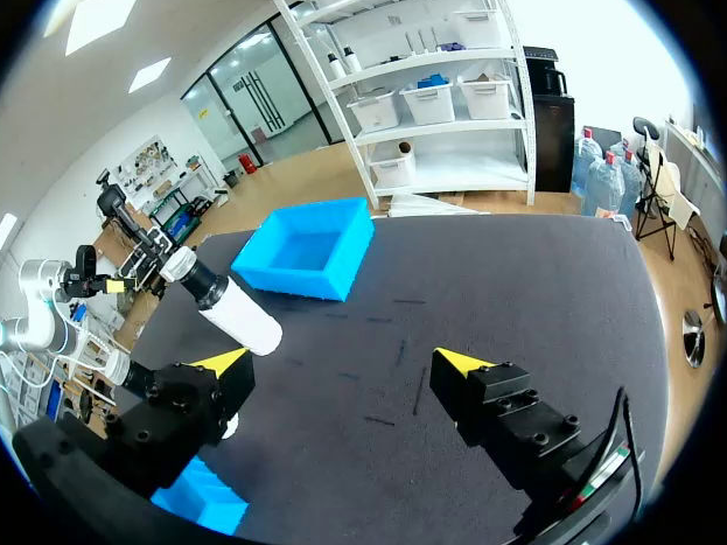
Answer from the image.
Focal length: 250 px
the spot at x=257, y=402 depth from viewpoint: 0.30 m
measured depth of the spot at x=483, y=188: 1.35 m
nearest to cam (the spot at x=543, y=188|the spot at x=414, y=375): The spot at x=414, y=375
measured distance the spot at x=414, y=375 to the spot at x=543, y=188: 1.61 m
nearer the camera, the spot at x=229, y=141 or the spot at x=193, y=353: The spot at x=193, y=353
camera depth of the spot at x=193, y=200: 3.67 m
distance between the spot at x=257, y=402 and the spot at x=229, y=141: 5.08 m
